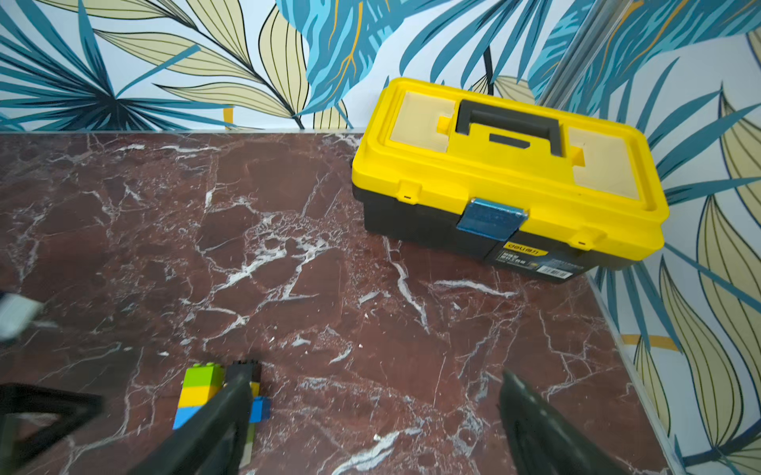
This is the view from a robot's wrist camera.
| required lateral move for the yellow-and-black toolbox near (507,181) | Right. |
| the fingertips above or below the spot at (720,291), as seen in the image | Below. |
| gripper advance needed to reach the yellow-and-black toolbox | 228 millimeters. |
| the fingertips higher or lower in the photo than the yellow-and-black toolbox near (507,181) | Lower. |
